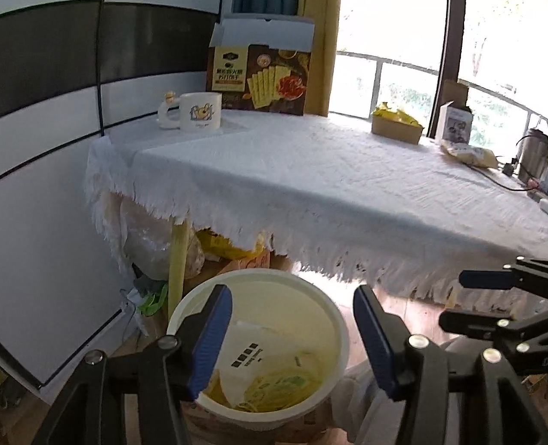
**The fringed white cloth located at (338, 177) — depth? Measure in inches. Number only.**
15.0

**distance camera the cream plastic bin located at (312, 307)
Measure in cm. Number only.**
37.7

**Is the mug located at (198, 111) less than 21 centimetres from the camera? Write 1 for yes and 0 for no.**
0

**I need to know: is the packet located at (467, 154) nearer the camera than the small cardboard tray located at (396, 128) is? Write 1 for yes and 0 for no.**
1

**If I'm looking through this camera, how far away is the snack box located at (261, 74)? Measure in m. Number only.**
0.740

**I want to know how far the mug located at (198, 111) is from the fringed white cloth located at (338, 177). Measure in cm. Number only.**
34.3

